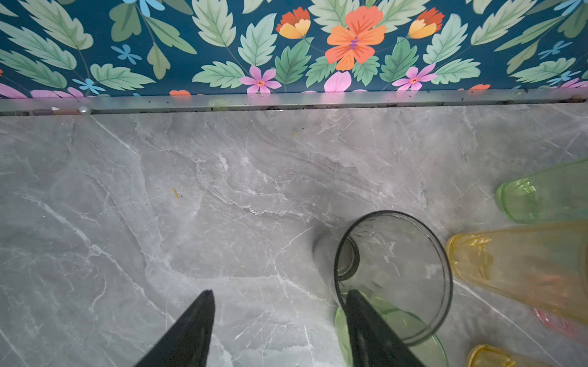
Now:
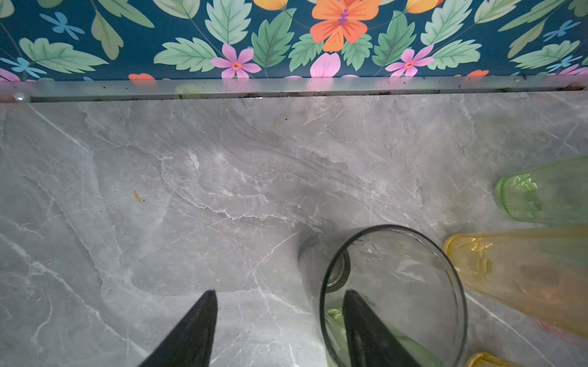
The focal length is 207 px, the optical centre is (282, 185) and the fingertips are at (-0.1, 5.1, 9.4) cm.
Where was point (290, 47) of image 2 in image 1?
[307, 67]
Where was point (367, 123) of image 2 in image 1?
[375, 132]
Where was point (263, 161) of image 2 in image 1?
[282, 164]
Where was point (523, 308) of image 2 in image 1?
[524, 299]
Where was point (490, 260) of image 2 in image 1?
[490, 255]
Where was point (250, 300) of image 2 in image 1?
[270, 285]
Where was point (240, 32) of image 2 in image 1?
[266, 56]
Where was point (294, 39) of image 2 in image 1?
[311, 61]
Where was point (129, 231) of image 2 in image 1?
[169, 222]
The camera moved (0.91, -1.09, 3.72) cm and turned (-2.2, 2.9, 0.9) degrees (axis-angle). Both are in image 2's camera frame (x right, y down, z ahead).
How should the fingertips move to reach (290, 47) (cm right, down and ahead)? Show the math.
Match in image 1: (307, 67)
Lens distortion: small
With the camera's turn undone = (307, 67) rotated by (2.2, -2.9, -0.9) degrees = (295, 57)
Shift in y = 57 − 47 = 10 px
Pixels from centre = 57 − 185 = -128 px
Depth = (focal length × move down − pixels from centre × move ahead) ÷ shift = (207 × (-1.09) − (-128) × 3.72) ÷ 10 = (-225.63 − (-476.16)) ÷ 10 = 250.53 ÷ 10 = 25.1 cm
Right of the camera ≈ 1.0 cm
Down from the camera ≈ -15.7 cm
From the fingertips = (right, down, depth) − fingertips = (1.0, -15.7, 25.1) − (-0.1, 5.1, 9.4) = (1.1, -20.8, 15.7) cm
Between the fingers? no
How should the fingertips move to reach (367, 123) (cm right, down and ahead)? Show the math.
Match in image 1: (375, 132)
Lens distortion: small
With the camera's turn undone = (375, 132) rotated by (2.2, -2.9, -0.9) degrees = (363, 123)
Shift in x = 363 − 367 = -4 px, too small to triangulate
Estimated depth ≈ 28.3 cm
Right of the camera ≈ 11.6 cm
Down from the camera ≈ -7.9 cm
From the fingertips = (right, down, depth) − fingertips = (11.6, -7.9, 28.3) − (-0.1, 5.1, 9.4) = (11.7, -13.0, 18.9) cm
Between the fingers? no
